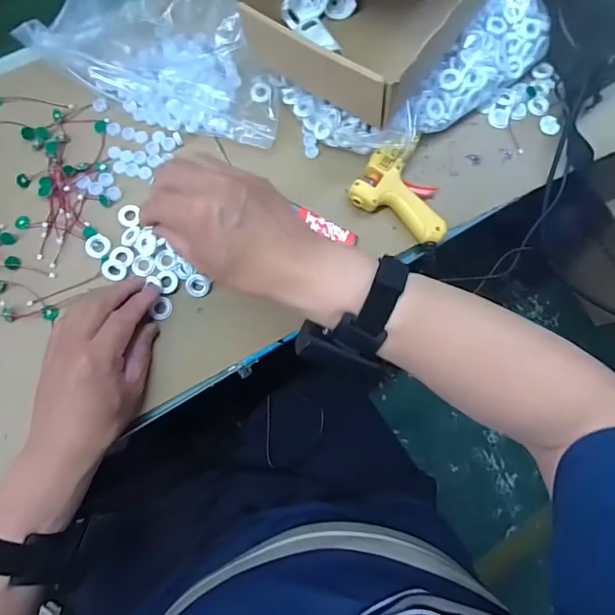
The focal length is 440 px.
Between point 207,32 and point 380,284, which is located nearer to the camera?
point 380,284

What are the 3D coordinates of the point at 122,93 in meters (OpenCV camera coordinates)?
(-0.205, -0.237, 0.465)

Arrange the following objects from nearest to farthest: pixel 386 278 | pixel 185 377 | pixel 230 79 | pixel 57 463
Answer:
pixel 386 278 → pixel 57 463 → pixel 185 377 → pixel 230 79

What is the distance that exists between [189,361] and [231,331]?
49mm

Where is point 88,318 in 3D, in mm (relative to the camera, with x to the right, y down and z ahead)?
(-187, 8, 372)

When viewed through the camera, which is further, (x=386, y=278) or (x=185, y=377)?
(x=185, y=377)

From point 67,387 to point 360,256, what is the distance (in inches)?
9.98

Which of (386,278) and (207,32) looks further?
(207,32)

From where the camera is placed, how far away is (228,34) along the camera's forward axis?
0.455m

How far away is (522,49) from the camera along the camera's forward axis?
46.4 cm

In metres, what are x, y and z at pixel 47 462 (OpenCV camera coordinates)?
(-0.206, 0.122, 0.353)

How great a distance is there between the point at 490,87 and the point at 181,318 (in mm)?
412

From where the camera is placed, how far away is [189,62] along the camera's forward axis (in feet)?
1.496

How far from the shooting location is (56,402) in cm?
35.6

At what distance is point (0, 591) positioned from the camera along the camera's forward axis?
323mm

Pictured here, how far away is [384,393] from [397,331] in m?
0.869

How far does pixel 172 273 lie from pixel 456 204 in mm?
303

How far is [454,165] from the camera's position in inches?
18.60

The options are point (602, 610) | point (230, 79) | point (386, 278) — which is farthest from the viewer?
point (230, 79)

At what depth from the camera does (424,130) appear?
0.455 m

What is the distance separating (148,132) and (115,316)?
0.215 metres

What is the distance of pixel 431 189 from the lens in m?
0.452

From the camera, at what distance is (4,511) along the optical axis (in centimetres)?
34.2
